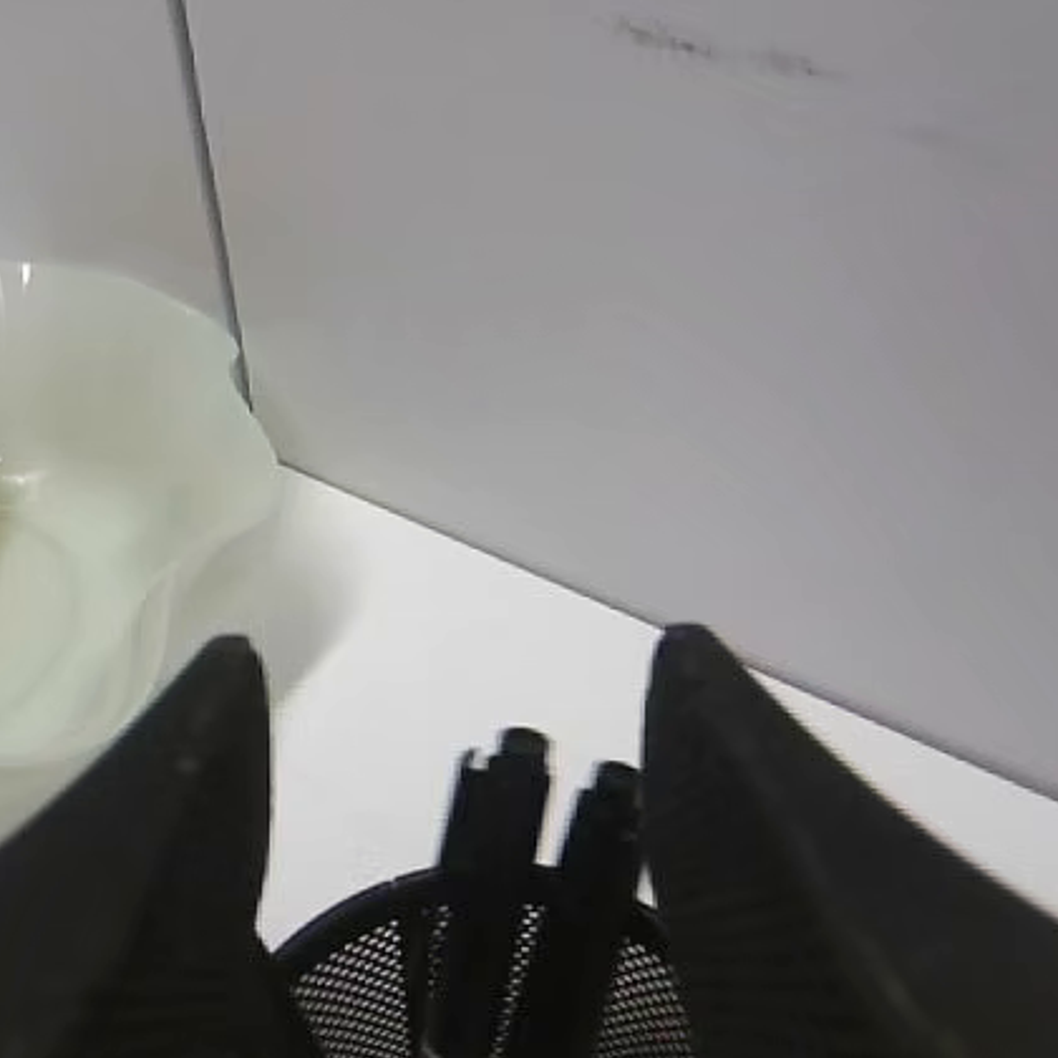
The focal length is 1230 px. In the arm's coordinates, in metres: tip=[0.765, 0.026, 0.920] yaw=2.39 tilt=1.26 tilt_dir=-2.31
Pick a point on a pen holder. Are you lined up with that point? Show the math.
Pen holder: at (358, 966)
Spot straight below the gripper: (471, 936)
Error right in the image ≈ -0.016 m
Error up in the image ≈ 0.010 m (measured parallel to the ground, though from here the point appears below the landing spot)
Image right, in the arm's axes = (cos(yaw), sin(yaw)) = (cos(2.39), sin(2.39)) = (-0.731, 0.683)
Image up, in the arm's axes = (-sin(yaw), cos(yaw)) = (-0.683, -0.731)
Move = error right * image right + error up * image up = -0.016 * (-0.731, 0.683) + 0.010 * (-0.683, -0.731) = (0.005, -0.018) m
Target = tip + move = (0.765, 0.026) + (0.005, -0.018) = (0.770, 0.008) m
Length of the move = sqrt(0.005^2 + (-0.018)^2) = 0.019 m
Lined up (within 0.02 m)? 0.019 < 0.02, so yes
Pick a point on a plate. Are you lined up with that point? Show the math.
Plate: at (124, 462)
Spot straight below the gripper: (471, 936)
Error right in the image ≈ -0.099 m
Error up in the image ≈ 0.201 m
Image right, in the arm's axes = (cos(yaw), sin(yaw)) = (cos(2.39), sin(2.39)) = (-0.731, 0.683)
Image up, in the arm's axes = (-sin(yaw), cos(yaw)) = (-0.683, -0.731)
Move = error right * image right + error up * image up = -0.099 * (-0.731, 0.683) + 0.201 * (-0.683, -0.731) = (-0.065, -0.215) m
Target = tip + move = (0.765, 0.026) + (-0.065, -0.215) = (0.700, -0.189) m
Length of the move = sqrt((-0.065)^2 + (-0.215)^2) = 0.225 m
Lined up (within 0.02 m)? 0.225 >= 0.02, so no
